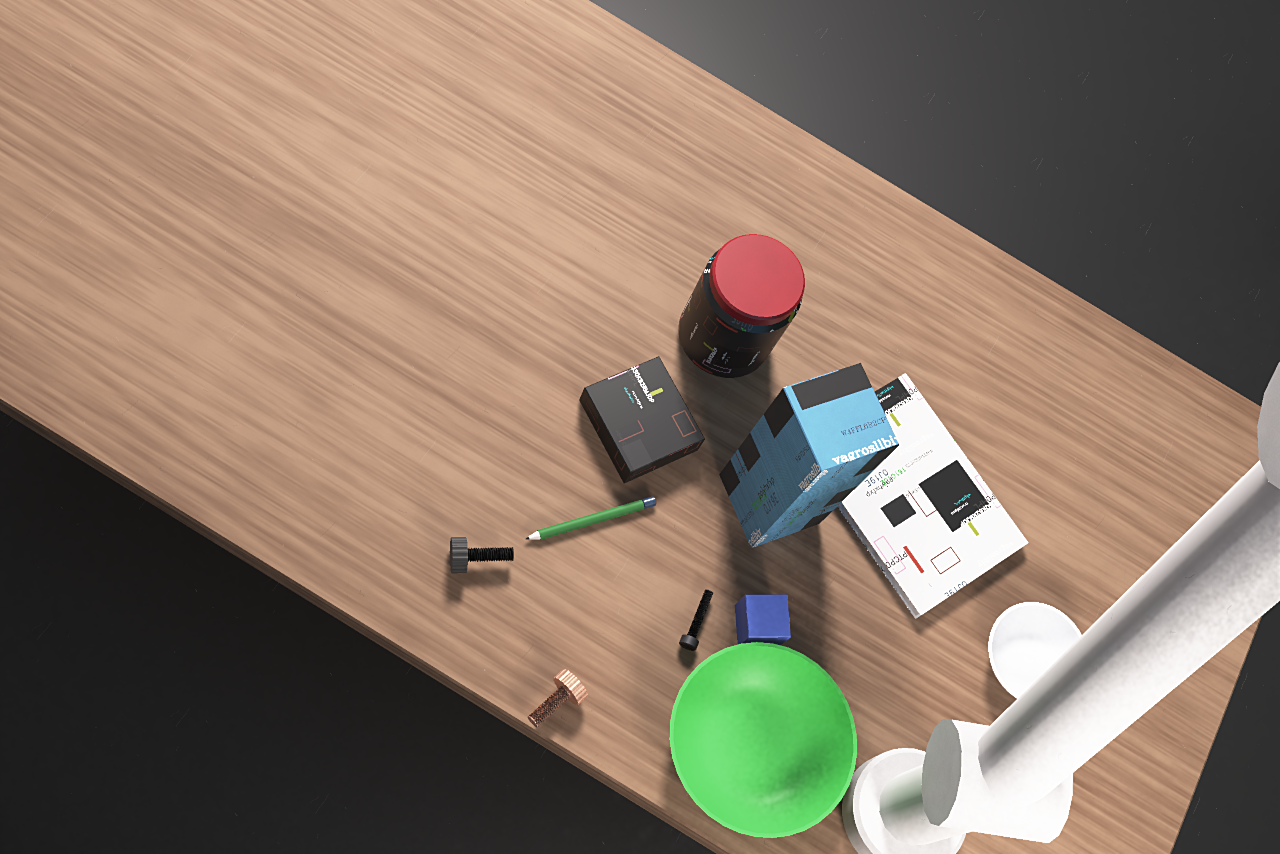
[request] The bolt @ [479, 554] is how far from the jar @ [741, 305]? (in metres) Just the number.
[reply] 0.29
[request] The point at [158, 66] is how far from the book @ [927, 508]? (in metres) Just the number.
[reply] 0.78
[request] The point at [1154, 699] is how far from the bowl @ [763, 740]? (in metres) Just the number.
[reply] 0.41
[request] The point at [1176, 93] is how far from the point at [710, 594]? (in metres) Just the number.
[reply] 1.50
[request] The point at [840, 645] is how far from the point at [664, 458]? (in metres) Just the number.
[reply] 0.21
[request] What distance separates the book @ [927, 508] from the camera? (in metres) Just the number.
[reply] 1.30
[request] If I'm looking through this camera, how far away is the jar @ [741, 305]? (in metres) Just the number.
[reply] 1.21
